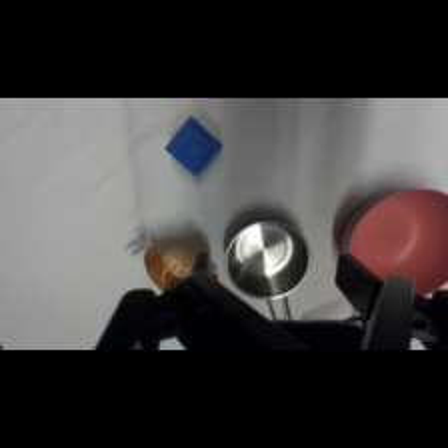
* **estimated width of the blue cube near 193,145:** 2 in.
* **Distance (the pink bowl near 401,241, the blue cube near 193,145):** 15 in.
